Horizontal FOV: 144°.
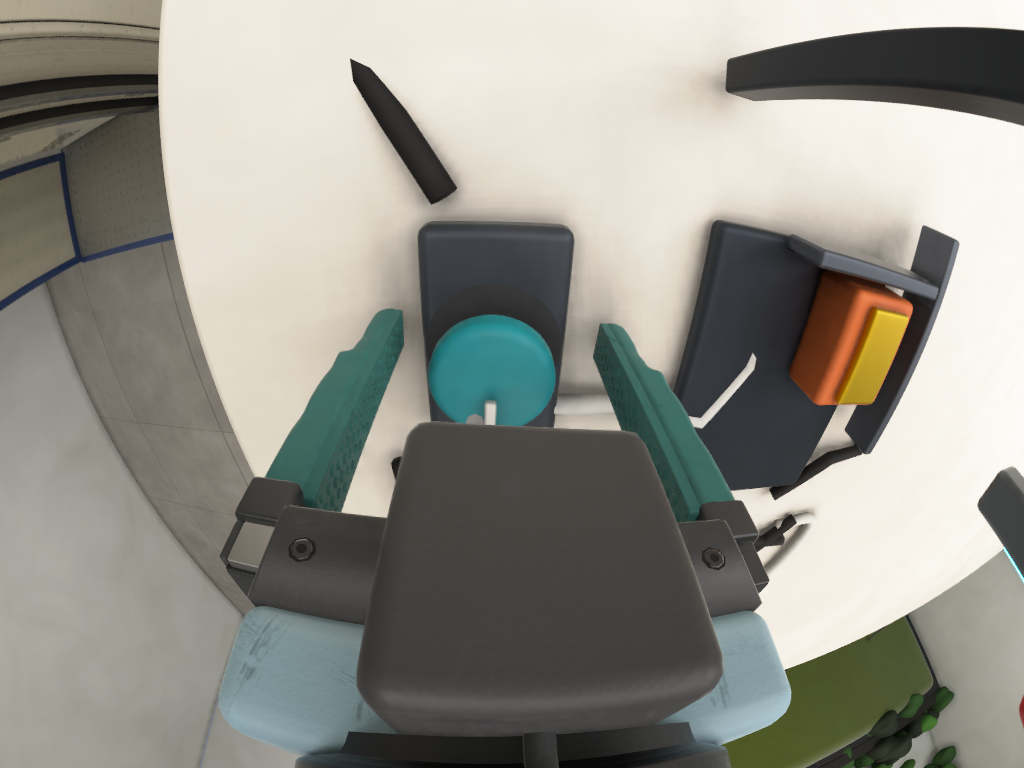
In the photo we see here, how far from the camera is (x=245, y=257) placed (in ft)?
0.507

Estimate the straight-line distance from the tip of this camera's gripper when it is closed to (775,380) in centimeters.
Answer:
14.4

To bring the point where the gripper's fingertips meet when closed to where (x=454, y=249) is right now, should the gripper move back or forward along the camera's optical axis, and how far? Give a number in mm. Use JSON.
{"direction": "back", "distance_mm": 23}

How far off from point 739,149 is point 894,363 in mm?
153

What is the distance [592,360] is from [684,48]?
0.146 m

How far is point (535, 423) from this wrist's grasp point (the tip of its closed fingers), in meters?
0.048

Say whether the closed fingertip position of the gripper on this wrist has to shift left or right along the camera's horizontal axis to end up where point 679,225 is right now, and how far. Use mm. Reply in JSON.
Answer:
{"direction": "right", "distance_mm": 75}

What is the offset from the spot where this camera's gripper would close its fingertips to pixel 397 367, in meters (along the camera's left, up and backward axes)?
(0.050, -0.013, -0.022)

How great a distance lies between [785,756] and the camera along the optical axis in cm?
114.4

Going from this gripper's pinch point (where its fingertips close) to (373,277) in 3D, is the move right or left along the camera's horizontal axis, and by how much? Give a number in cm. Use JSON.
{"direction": "left", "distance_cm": 5.5}

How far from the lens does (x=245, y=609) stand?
6.729 feet

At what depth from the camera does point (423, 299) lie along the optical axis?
0.512 feet

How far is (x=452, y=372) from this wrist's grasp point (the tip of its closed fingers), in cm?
3.6

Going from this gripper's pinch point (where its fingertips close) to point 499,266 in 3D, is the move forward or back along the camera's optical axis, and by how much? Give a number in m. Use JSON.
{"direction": "back", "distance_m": 0.019}

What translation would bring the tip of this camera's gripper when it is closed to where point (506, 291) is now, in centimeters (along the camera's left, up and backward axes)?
(-0.3, 1.4, 1.4)

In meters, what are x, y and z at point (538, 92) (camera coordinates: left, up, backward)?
(-0.010, 0.108, -0.124)

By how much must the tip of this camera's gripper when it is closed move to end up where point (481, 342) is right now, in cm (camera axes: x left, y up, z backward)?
(0.5, -0.7, 3.4)

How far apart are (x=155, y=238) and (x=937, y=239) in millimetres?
1211

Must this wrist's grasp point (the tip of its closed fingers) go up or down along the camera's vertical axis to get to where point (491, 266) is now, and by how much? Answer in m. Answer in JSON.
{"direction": "up", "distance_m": 0.023}

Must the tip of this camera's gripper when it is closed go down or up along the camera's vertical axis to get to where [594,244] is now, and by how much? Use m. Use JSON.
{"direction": "up", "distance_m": 0.036}
